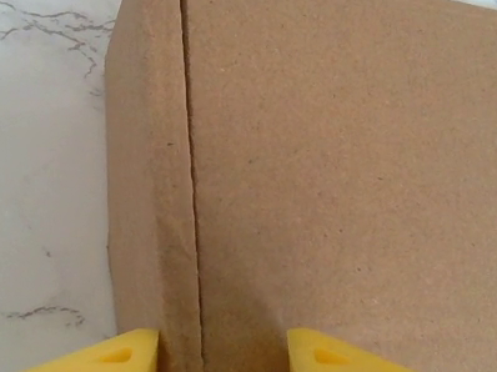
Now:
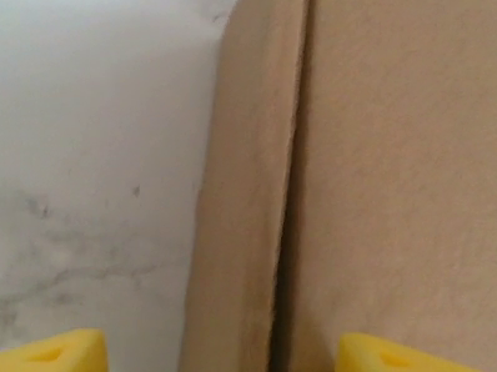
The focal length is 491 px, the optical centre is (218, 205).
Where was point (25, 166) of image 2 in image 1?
out of view
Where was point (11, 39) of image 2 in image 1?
out of view
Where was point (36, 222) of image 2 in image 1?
out of view
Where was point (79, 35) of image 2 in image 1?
out of view
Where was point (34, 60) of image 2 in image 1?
out of view
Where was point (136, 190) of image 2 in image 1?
out of view
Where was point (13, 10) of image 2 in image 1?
out of view
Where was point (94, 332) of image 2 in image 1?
on the gripper
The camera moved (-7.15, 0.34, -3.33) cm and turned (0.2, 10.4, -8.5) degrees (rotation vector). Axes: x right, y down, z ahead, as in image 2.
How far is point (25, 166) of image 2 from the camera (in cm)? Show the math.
In image 1: out of view, so can't triangulate
Estimated depth ~ 11.7 cm
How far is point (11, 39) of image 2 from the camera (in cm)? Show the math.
In image 1: out of view, so can't triangulate
Estimated depth ~ 11.7 cm
